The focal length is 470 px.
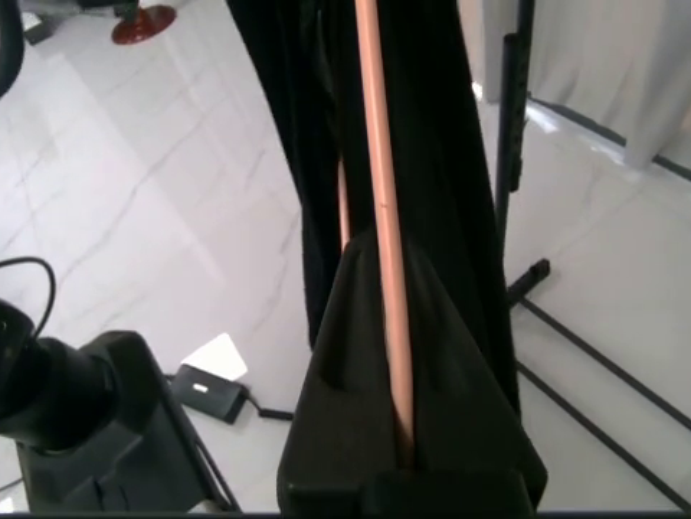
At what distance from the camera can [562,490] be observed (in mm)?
950

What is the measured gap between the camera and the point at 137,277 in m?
1.566

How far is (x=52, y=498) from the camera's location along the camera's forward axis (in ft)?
1.333

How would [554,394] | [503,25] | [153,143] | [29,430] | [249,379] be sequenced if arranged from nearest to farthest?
[29,430]
[554,394]
[249,379]
[503,25]
[153,143]

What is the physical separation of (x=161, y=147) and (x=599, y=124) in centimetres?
166.6

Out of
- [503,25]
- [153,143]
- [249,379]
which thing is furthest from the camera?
[153,143]

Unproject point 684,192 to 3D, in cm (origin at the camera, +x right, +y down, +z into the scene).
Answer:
(94.7, -18.7, 129.6)

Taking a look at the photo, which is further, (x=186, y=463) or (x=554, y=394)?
(x=554, y=394)

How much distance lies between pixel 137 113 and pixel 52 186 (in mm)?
513

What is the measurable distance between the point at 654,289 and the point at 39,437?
1.287 metres

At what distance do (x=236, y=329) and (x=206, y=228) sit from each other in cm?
45.1

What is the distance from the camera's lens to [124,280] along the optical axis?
1.571 m

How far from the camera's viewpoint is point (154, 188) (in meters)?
1.832

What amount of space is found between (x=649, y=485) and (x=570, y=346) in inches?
12.49

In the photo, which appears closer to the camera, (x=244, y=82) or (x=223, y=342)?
(x=223, y=342)

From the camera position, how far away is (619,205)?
1.321m

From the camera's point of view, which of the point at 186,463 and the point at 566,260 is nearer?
the point at 186,463

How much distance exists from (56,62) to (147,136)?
128.2cm

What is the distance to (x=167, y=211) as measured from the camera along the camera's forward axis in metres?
1.730

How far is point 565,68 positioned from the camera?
148.5cm

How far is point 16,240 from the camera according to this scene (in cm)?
184.4

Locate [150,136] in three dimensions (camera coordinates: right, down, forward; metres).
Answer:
(-0.862, -0.546, 2.057)

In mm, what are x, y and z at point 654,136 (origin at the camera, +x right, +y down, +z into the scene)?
(858, -342, 1290)
